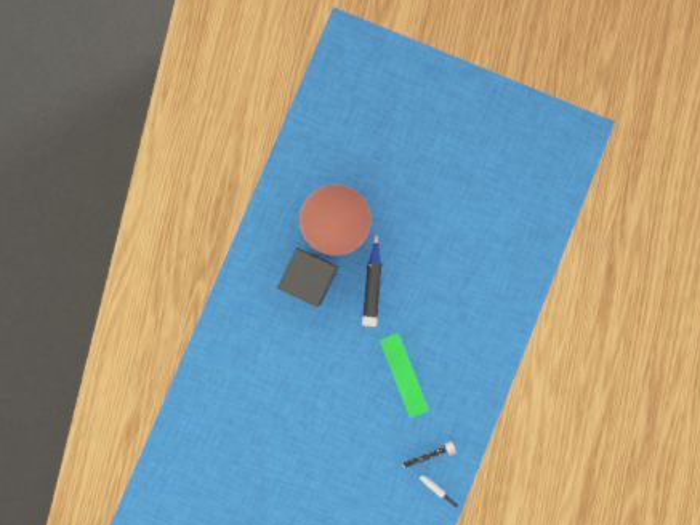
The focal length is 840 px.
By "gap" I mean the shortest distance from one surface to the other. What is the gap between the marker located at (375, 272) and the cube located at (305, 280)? 29 mm
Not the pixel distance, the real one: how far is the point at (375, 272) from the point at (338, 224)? 79 mm
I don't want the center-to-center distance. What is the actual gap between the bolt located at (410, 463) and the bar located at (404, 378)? 34 mm
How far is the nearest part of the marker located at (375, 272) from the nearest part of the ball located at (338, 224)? 15 mm
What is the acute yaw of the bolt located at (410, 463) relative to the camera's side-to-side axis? 21°
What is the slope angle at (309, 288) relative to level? 0°
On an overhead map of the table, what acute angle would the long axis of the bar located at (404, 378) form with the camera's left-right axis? 68°
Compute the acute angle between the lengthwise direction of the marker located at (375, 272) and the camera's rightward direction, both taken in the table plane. 85°
